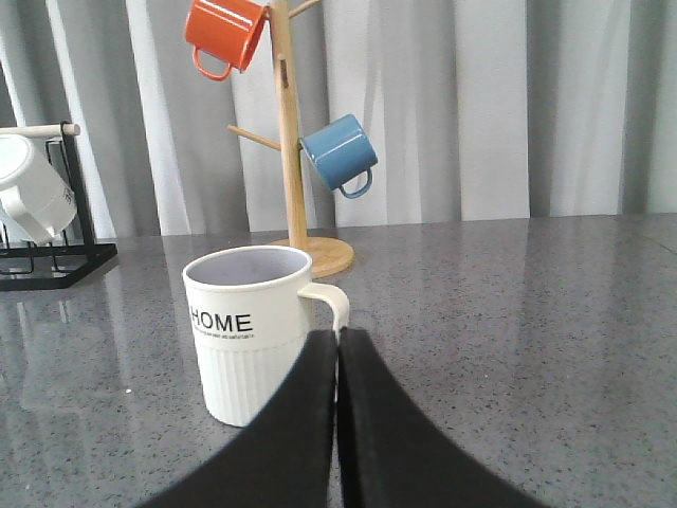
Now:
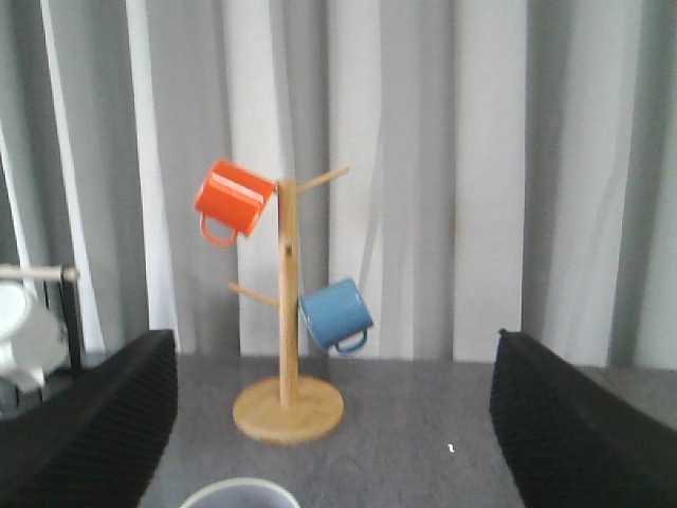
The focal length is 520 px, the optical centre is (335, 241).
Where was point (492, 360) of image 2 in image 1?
[501, 216]
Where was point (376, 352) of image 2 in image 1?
[384, 219]
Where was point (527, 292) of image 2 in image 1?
[535, 143]
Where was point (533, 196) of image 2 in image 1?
[538, 35]
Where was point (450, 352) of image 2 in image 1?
[458, 216]
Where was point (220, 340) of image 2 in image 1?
[228, 219]
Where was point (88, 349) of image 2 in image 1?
[97, 235]
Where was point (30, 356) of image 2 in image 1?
[38, 206]
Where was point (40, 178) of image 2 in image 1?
[34, 58]
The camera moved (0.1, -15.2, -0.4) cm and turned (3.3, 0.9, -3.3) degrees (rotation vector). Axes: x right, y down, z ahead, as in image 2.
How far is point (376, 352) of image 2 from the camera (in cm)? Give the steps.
Same point in image 1: (384, 219)
Lens distortion: small
Corrected for the turn = (384, 219) rotated by (-3.3, -0.9, 3.3) degrees = (376, 252)
Shift in y = 252 - 352 = -100 px
Pixels from centre = 252 - 241 = 11 px
Depth = (focal length * move down - pixels from centre * move ahead) / shift = (520 * (-15.2) - 11 * (-0.4)) / (-100) = (-7904 - (-4.4)) / (-100) = -7899.6 / (-100) = 79.0 cm
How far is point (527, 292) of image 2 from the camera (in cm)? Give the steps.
Same point in image 1: (535, 143)
Lens distortion: small
Corrected for the turn = (535, 143) rotated by (-3.3, -0.9, 3.3) degrees = (528, 185)
Shift in y = 185 - 292 = -107 px
Pixels from centre = 185 - 241 = -56 px
Depth = (focal length * move down - pixels from centre * move ahead) / shift = (520 * (-15.2) - (-56) * (-0.4)) / (-107) = (-7904 - 22.4) / (-107) = -7926.4 / (-107) = 74.1 cm
